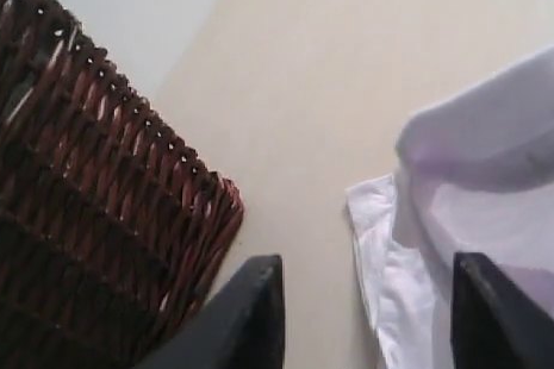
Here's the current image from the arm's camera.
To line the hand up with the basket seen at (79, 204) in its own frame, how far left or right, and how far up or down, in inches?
Left 7.1 in / down 3.8 in.
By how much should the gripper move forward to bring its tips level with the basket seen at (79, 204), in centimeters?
23.5 cm.
